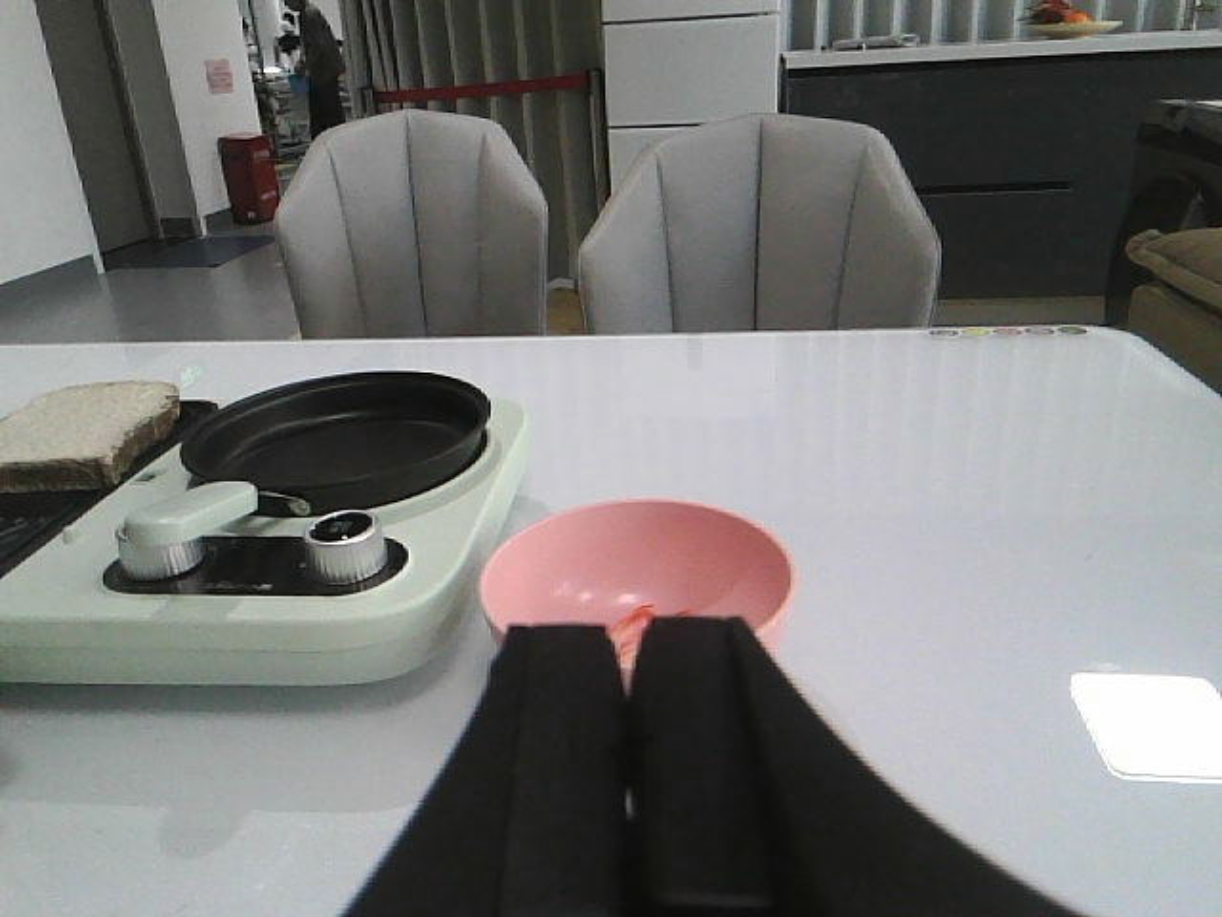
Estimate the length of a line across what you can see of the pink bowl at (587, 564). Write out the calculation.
Physical size: about 13.0 cm
Edges: (486, 567), (795, 576)
Size in the image = sqrt((795 - 486)^2 + (576 - 567)^2) = 309 px
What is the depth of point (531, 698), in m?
0.097
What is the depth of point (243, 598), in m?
0.393
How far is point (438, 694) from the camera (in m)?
0.420
